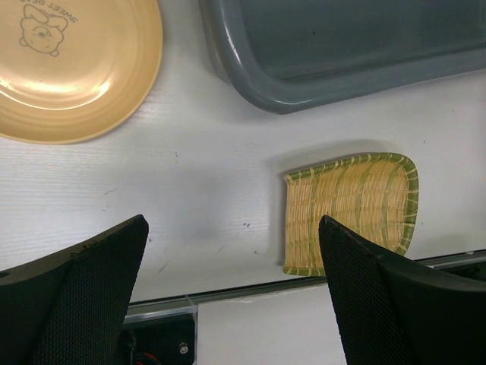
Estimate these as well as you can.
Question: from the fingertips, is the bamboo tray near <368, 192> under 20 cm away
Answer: No.

